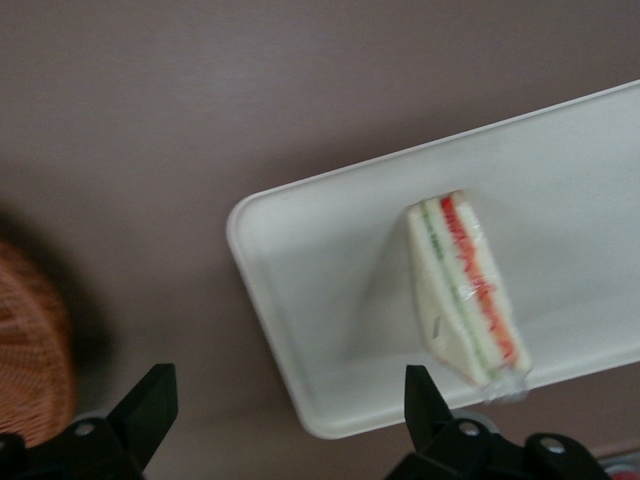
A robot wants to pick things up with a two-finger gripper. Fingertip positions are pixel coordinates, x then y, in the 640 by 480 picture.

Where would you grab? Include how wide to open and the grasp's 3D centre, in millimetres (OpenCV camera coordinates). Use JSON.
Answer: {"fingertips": [[425, 304], [514, 289]], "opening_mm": 64, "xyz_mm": [105, 37, 276]}

